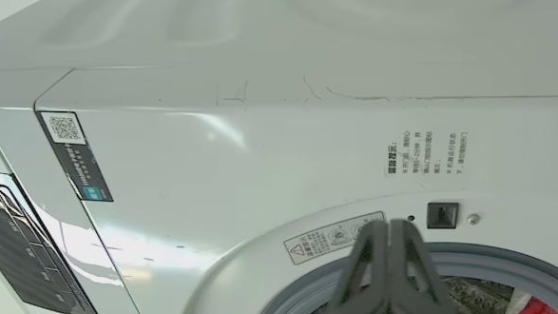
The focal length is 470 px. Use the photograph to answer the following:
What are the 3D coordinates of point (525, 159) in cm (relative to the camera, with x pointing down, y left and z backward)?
(0.0, -14.6, -26.2)

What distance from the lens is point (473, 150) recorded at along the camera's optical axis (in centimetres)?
26.6

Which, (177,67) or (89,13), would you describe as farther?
(89,13)

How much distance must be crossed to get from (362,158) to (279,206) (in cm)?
6.6

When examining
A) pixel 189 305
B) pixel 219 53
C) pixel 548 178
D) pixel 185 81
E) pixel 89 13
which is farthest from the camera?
pixel 89 13

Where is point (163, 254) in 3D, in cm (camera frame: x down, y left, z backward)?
(7.1, 8.2, -36.1)

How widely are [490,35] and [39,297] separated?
0.422 m

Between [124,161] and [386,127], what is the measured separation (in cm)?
16.3

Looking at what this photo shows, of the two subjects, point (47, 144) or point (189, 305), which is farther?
point (189, 305)

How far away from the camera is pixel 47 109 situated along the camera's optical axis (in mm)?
306

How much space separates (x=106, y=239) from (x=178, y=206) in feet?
0.224

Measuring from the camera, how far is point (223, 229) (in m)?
0.335

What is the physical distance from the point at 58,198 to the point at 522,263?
33.5 cm

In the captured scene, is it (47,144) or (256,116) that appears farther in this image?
(47,144)

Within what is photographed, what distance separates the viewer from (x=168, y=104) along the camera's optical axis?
0.957 feet

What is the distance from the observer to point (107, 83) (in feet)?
1.047

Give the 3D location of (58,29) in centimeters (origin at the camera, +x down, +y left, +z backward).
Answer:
(-9.7, 16.6, -41.7)

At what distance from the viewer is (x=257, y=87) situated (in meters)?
0.292

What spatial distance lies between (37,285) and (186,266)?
0.473ft

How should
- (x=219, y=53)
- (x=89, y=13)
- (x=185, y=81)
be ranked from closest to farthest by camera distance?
(x=185, y=81) → (x=219, y=53) → (x=89, y=13)

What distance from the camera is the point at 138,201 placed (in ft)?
1.097

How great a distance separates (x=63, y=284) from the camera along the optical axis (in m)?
0.412

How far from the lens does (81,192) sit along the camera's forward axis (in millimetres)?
341
